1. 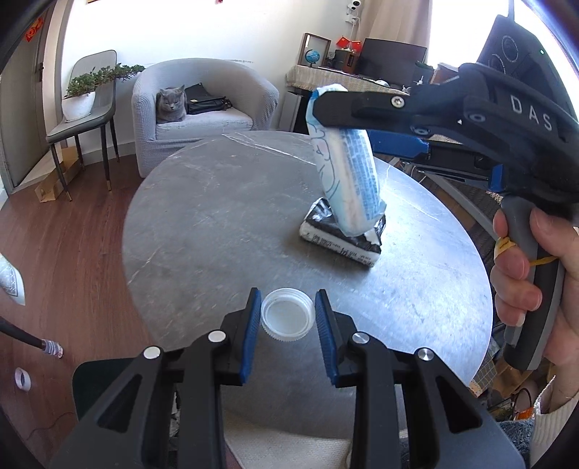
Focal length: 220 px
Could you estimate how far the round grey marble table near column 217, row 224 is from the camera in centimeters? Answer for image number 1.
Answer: 18.9 cm
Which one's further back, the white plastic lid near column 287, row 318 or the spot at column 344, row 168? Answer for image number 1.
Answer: the white plastic lid near column 287, row 318
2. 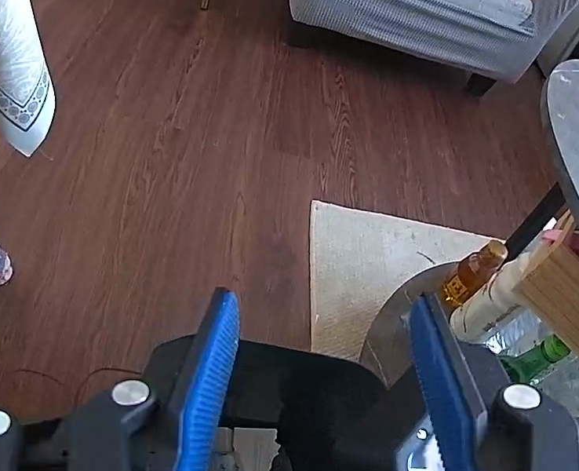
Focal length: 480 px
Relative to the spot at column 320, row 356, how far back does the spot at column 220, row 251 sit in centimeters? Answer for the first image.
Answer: 4.3 cm
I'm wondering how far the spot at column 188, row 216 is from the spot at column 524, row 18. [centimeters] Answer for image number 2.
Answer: 94.9 cm
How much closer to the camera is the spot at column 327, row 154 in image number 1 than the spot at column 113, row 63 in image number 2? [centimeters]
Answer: 89.7 cm
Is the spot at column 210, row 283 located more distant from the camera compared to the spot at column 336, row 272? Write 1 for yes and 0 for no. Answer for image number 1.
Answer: 0
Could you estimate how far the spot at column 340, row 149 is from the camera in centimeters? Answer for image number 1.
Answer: 8.7 cm
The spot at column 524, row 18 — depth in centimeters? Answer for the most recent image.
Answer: 102.9 cm
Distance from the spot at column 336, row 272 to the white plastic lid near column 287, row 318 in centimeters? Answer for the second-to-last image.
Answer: 7.2 cm
